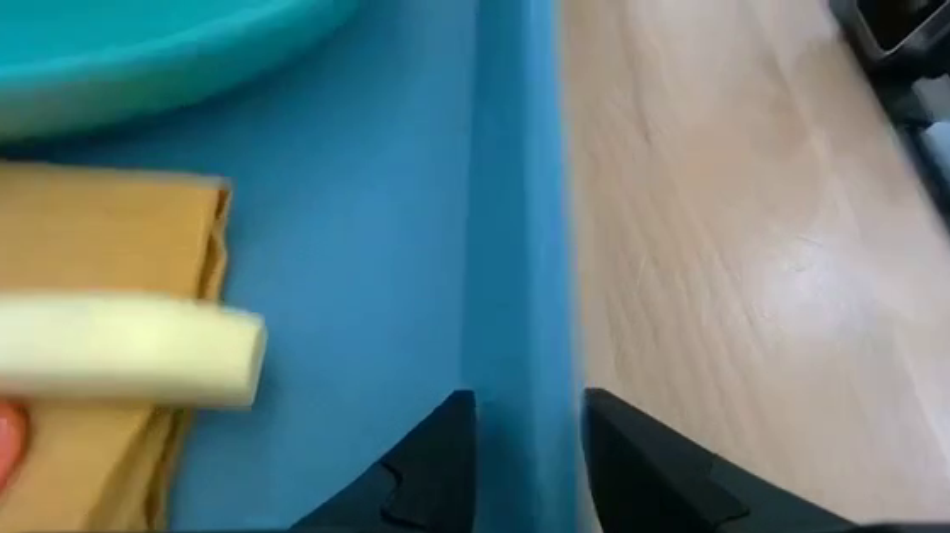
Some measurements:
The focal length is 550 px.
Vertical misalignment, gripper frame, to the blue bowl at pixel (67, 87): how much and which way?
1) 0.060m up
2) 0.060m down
1
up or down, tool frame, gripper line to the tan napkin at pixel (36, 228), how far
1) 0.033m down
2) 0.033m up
2
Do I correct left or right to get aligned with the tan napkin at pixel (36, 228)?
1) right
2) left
2
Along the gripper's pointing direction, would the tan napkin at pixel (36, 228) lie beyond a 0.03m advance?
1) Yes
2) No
2
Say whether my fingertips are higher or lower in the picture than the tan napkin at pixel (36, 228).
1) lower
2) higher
1
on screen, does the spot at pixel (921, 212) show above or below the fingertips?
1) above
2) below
1
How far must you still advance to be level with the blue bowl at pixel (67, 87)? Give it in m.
0.021m.
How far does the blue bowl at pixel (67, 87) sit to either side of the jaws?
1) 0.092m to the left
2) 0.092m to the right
1
